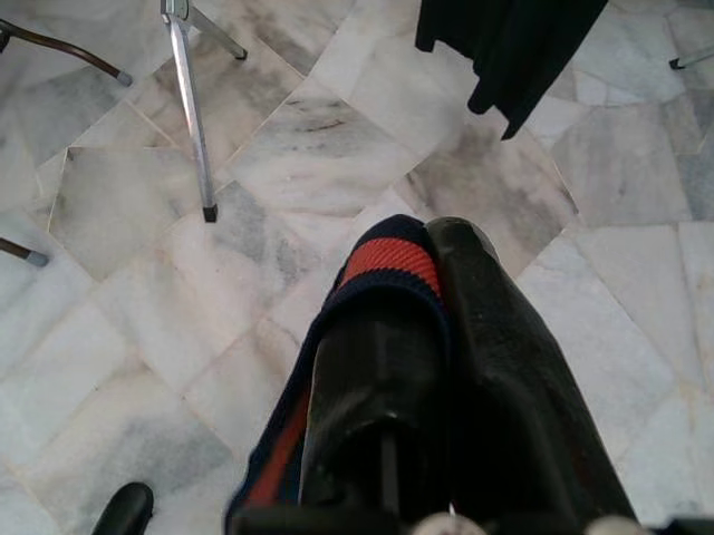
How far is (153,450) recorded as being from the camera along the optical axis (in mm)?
743

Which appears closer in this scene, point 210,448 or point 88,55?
point 210,448

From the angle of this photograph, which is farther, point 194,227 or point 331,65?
point 331,65

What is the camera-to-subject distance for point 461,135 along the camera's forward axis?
0.997 metres

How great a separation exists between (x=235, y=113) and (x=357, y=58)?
1.058 feet

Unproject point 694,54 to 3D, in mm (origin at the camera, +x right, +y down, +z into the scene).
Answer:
(821, -510, 1094)

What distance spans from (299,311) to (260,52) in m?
0.658

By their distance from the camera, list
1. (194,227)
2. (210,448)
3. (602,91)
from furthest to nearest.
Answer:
(602,91)
(194,227)
(210,448)

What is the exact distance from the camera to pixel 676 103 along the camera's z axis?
1.050 m

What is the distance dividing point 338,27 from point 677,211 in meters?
0.885

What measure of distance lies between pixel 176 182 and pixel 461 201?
59.4cm

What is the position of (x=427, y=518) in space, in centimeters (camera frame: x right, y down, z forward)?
(1.1, 4.2, 7.3)

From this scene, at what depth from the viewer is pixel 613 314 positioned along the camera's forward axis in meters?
0.856

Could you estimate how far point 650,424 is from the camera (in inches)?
30.95

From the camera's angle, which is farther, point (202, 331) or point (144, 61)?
point (144, 61)

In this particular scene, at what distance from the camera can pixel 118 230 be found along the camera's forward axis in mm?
892

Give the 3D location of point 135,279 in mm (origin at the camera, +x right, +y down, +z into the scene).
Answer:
(-426, 32, 856)

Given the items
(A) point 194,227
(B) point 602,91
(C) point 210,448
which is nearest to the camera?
(C) point 210,448

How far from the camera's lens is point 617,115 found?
1.032 meters

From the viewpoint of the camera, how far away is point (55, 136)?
975mm

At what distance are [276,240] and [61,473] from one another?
0.529m

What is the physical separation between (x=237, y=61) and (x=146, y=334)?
66.7 centimetres

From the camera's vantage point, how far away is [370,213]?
916 millimetres
